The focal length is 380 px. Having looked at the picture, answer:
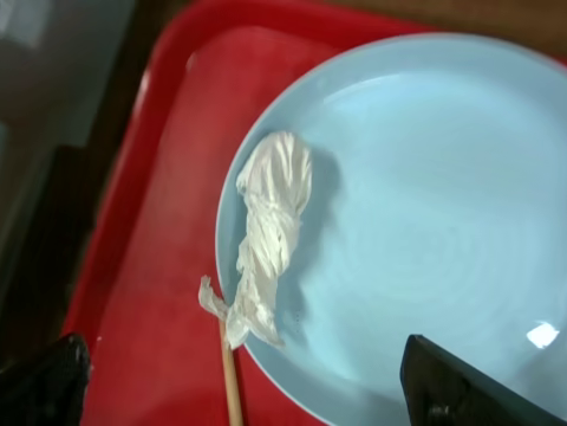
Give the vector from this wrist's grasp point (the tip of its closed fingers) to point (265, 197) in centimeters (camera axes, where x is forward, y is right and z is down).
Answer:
(7.3, 0.2, -4.2)

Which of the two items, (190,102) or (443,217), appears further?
(190,102)

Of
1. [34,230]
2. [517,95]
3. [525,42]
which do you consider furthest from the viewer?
[34,230]

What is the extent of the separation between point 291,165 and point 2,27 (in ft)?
0.452

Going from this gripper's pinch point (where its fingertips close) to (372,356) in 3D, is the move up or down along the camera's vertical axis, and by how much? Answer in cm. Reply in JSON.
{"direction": "down", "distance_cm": 3.7}

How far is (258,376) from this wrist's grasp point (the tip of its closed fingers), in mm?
124

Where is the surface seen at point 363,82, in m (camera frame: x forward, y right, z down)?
(0.180, 0.036, -0.060)

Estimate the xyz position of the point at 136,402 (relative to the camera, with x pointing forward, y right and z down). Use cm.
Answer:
(21.6, -8.6, 11.1)

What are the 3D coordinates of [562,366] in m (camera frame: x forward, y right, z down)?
(0.175, 0.118, 0.065)

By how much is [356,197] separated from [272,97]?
0.226 ft

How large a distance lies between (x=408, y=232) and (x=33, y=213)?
0.210 m

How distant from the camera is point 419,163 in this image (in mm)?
191

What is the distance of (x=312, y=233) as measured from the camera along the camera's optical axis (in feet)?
0.648

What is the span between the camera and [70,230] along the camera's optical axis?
22.1cm

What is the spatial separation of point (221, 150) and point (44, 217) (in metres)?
0.120

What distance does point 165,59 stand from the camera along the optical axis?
19.9cm

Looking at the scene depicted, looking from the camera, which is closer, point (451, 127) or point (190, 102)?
point (451, 127)

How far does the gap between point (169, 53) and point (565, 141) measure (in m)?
0.189

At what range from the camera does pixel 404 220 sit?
193mm

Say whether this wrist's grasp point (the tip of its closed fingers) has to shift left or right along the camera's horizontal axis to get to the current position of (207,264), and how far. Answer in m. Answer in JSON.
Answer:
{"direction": "left", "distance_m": 0.033}

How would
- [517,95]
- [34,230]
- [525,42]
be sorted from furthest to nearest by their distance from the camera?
1. [34,230]
2. [525,42]
3. [517,95]

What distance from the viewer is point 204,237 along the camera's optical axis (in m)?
0.211

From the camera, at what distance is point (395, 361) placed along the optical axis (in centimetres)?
19.4

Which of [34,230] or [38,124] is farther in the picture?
[34,230]

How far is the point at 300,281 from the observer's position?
19.9 cm

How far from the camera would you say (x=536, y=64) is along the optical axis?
0.555 feet

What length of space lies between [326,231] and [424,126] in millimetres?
68
